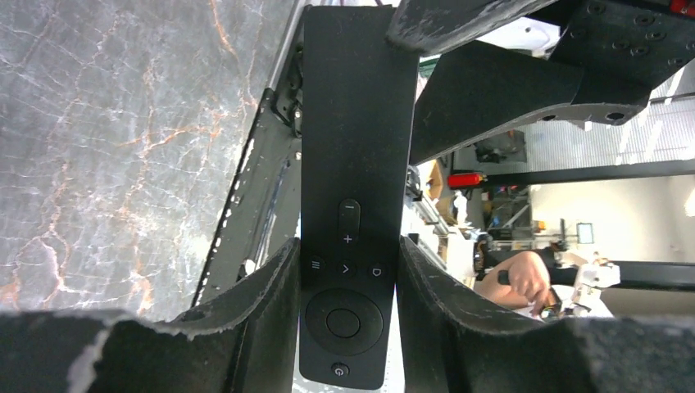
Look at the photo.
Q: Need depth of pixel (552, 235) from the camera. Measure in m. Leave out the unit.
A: 4.1
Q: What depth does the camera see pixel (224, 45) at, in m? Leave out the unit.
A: 0.4
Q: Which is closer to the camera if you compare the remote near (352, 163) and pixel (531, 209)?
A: remote near (352, 163)
